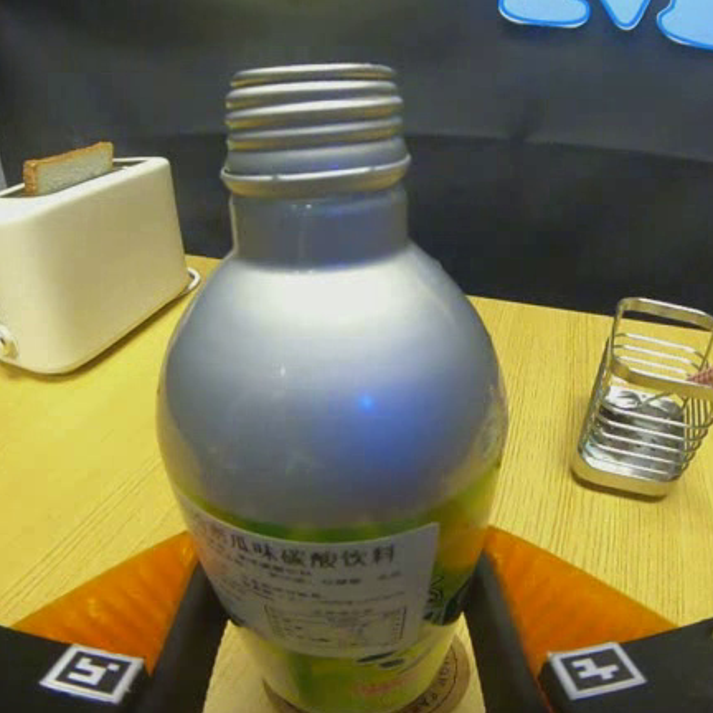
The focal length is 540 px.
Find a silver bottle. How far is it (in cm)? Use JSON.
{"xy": [334, 398], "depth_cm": 7.2}
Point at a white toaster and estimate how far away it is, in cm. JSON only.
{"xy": [70, 253], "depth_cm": 39.4}
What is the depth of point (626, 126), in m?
0.51
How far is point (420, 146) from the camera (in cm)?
60.4
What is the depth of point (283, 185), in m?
0.07
